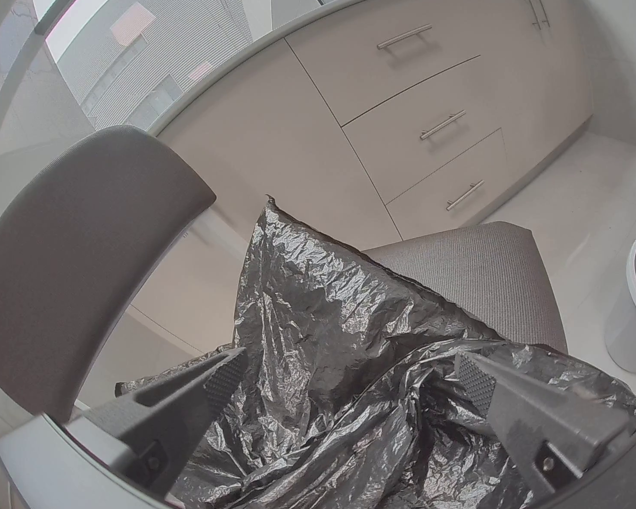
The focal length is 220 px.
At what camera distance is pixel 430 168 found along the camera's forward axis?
512 mm

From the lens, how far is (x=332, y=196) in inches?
20.20

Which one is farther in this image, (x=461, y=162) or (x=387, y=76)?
(x=461, y=162)

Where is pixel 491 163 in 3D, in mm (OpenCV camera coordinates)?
(527, -279, 527)

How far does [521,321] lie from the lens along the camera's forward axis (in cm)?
12.0

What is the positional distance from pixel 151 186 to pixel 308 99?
0.330 meters

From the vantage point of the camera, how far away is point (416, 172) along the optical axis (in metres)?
0.512

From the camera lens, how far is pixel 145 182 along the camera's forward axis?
9.87 inches

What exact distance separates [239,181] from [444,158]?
51.4 centimetres

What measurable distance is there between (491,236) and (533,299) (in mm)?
80

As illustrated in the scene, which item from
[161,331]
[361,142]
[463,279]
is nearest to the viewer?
[463,279]

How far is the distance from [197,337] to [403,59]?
3.107ft

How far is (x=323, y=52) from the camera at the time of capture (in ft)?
1.134

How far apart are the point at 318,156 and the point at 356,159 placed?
9.0 centimetres

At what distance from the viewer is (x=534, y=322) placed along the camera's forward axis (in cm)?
11.4

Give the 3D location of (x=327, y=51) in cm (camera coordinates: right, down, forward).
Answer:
(0.6, -40.3, 34.4)

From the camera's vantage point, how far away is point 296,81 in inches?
14.61

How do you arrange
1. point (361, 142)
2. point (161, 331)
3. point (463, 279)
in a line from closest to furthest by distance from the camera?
1. point (463, 279)
2. point (361, 142)
3. point (161, 331)

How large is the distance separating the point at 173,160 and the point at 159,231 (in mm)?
108

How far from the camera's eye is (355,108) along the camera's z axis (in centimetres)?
41.5

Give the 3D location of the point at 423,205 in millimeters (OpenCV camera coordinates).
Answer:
(293, -136, 567)

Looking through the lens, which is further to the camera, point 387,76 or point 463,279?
point 387,76

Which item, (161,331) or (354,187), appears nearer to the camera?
(354,187)
